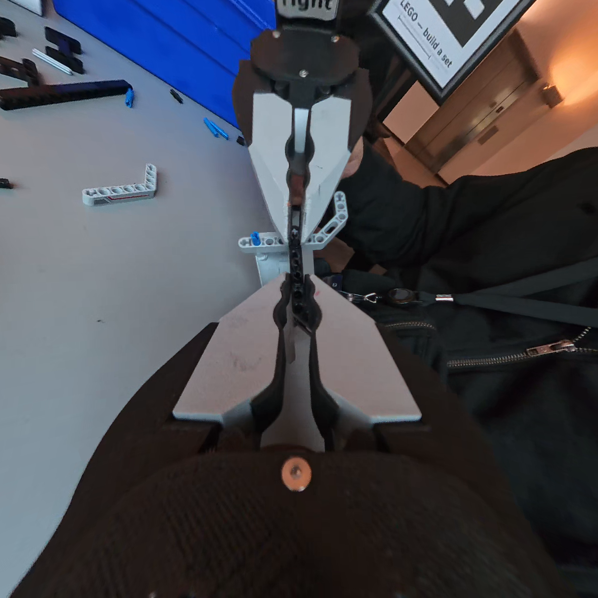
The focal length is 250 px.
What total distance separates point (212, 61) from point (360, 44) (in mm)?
901

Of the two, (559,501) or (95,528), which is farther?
(559,501)

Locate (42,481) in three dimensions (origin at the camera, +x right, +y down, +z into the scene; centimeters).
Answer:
(-10.0, 7.1, 9.8)

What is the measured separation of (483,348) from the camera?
246mm

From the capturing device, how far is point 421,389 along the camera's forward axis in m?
0.07

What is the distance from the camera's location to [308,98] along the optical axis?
0.17 meters

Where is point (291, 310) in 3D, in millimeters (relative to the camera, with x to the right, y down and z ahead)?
(-4, 6, 142)

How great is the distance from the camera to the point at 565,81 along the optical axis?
4.02 metres

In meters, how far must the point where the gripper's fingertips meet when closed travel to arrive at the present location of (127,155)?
0.18

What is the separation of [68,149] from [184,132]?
0.12 meters

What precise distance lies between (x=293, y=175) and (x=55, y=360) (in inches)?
7.98

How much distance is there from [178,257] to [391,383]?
168 millimetres

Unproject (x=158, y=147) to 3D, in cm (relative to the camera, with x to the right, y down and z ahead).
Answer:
(-12.8, -13.8, 22.9)

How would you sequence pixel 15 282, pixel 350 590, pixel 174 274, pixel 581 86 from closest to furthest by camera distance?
pixel 350 590 < pixel 15 282 < pixel 174 274 < pixel 581 86

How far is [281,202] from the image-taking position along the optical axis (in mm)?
142

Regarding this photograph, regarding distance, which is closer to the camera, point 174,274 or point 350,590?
point 350,590

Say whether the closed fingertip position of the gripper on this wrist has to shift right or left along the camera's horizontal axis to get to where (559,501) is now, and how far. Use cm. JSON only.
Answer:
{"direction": "right", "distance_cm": 18.7}

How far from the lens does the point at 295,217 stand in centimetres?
24.1

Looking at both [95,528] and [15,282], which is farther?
[15,282]

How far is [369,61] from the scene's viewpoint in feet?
2.87

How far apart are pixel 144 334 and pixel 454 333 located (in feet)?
0.89

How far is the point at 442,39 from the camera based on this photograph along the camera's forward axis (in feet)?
1.72

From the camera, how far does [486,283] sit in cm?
27.0

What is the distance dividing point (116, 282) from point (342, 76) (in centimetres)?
19.4

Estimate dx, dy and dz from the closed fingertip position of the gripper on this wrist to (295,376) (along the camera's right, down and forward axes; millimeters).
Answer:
(-2, 73, 35)

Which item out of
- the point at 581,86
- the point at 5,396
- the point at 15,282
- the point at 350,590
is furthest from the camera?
the point at 581,86

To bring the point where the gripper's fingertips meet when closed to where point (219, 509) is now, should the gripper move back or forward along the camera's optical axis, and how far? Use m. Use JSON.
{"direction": "back", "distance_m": 0.107}
